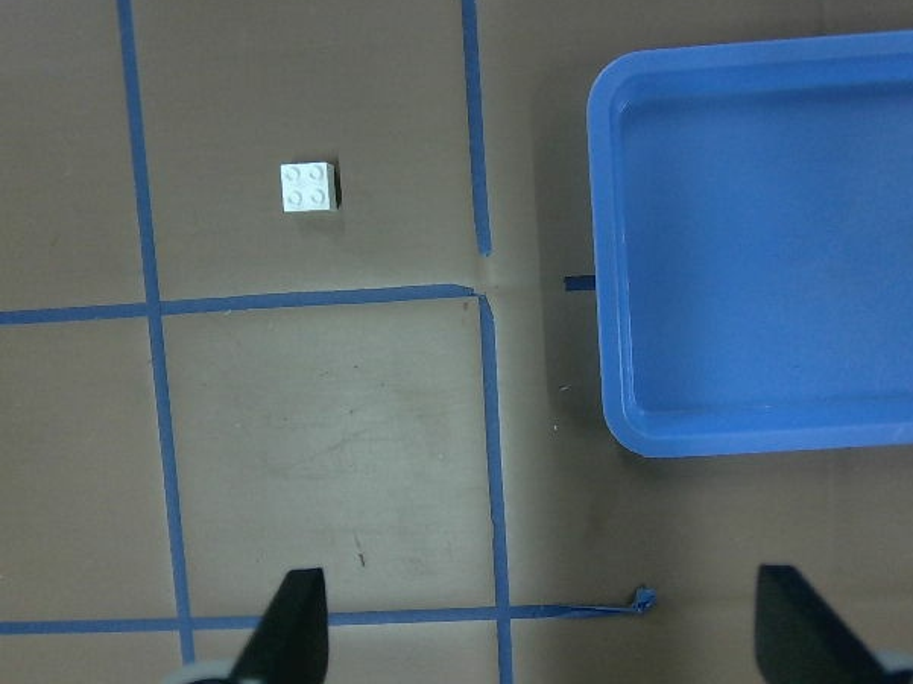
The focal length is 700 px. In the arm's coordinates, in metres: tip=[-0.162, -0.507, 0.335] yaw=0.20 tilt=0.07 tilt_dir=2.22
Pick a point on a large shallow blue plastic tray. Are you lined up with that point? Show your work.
Large shallow blue plastic tray: pixel (781, 183)
Where the gripper would land: (526, 378)
Offset right in the image ~ 0.175 m
Offset up in the image ~ 0.132 m
Image right, in the arm's axes = (cos(yaw), sin(yaw)) = (cos(0.20), sin(0.20)) = (0.980, 0.199)
Image up, in the arm's axes = (-sin(yaw), cos(yaw)) = (-0.199, 0.980)
Move = offset right * image right + offset up * image up = 0.175 * (0.980, 0.199) + 0.132 * (-0.199, 0.980) = (0.145, 0.164) m
New position = tip + move = (-0.162, -0.507) + (0.145, 0.164) = (-0.017, -0.343) m
Distance to move = sqrt(0.145**2 + 0.164**2) = 0.219 m
Lined up (within 0.02 m)? 0.219 >= 0.02, so no
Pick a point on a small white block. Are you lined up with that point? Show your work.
Small white block: pixel (309, 189)
Where the gripper would land: (526, 378)
Offset right in the image ~ -0.145 m
Offset up in the image ~ 0.134 m
Image right, in the arm's axes = (cos(yaw), sin(yaw)) = (cos(0.20), sin(0.20)) = (0.980, 0.199)
Image up, in the arm's axes = (-sin(yaw), cos(yaw)) = (-0.199, 0.980)
Move = offset right * image right + offset up * image up = -0.145 * (0.980, 0.199) + 0.134 * (-0.199, 0.980) = (-0.169, 0.102) m
New position = tip + move = (-0.162, -0.507) + (-0.169, 0.102) = (-0.331, -0.405) m
Distance to move = sqrt((-0.169)**2 + 0.102**2) = 0.197 m
Lined up (within 0.02 m)? 0.197 >= 0.02, so no
